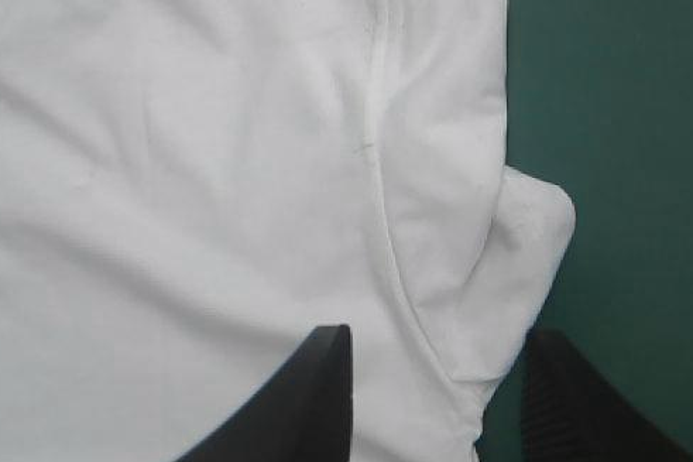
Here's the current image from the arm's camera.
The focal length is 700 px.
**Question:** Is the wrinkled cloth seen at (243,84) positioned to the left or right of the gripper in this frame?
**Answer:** Left!

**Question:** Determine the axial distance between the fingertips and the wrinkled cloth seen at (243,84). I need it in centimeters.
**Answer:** The wrinkled cloth seen at (243,84) is 22.5 cm ahead.

